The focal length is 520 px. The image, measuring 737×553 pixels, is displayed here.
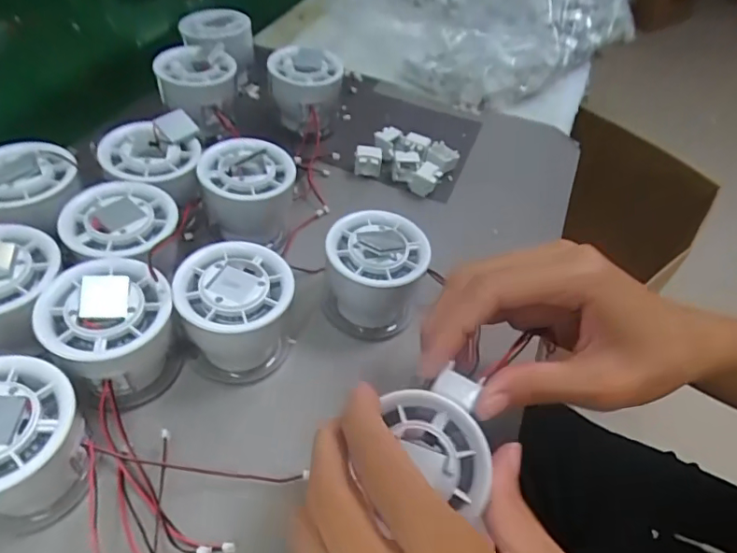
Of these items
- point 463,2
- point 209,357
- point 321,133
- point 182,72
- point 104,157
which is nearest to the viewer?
point 209,357

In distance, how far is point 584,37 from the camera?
540 millimetres

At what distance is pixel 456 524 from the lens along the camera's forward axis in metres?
0.158

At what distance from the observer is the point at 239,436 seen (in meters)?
0.264

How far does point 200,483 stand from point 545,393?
0.535 feet

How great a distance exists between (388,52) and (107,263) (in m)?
0.388

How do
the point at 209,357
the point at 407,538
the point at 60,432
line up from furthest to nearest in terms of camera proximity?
the point at 209,357, the point at 60,432, the point at 407,538

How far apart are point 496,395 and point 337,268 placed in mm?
107

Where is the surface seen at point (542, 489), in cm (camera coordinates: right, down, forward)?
(15.5, 18.9, 46.6)

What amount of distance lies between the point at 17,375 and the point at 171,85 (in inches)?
9.66

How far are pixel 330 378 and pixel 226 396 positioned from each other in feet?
0.183

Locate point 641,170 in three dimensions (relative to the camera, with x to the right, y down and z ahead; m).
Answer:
(0.476, -0.185, 0.914)

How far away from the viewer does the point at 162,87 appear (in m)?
0.393

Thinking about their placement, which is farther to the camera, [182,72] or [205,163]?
[182,72]

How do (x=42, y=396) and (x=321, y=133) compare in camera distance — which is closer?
(x=42, y=396)

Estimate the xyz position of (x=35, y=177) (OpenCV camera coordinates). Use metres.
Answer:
(-0.184, -0.055, 0.289)

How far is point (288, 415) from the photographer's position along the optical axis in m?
0.272

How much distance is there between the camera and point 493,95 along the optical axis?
0.485 m

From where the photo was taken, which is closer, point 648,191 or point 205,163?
point 205,163

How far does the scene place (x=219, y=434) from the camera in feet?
0.865

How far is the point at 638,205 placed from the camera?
0.955 metres

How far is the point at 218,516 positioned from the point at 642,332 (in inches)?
8.06

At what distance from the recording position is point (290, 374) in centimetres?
28.9
